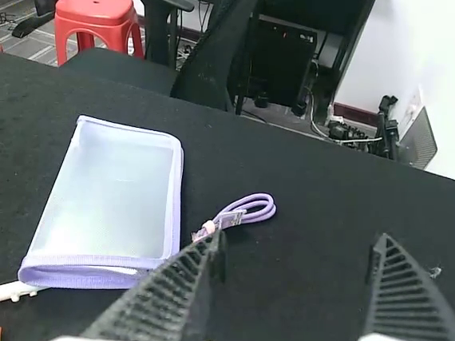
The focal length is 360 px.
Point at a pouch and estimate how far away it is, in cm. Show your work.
Location: (111, 204)
Opposite edges: (48, 198), (180, 226)
Size in the image = √((180 - 48)² + (226 - 198)²) = 135 px
True size ≈ 13.7 cm
Distance from the camera = focal length × true size / size in the image = 360 × 13.7 / 135 = 36.5 cm
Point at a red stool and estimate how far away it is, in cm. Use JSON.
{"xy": [100, 14], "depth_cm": 164.3}
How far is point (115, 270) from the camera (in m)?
0.32
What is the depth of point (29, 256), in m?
0.31
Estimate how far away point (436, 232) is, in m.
0.42
